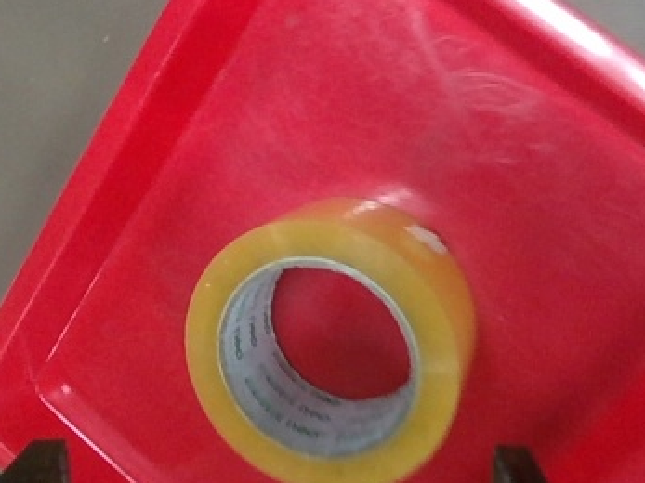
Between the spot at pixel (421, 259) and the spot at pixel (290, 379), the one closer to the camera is the spot at pixel (421, 259).
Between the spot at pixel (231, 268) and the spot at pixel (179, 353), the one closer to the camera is the spot at pixel (231, 268).
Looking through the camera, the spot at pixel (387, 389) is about 327 mm away.
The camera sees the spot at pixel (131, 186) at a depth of 331 mm.
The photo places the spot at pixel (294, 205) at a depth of 319 mm.
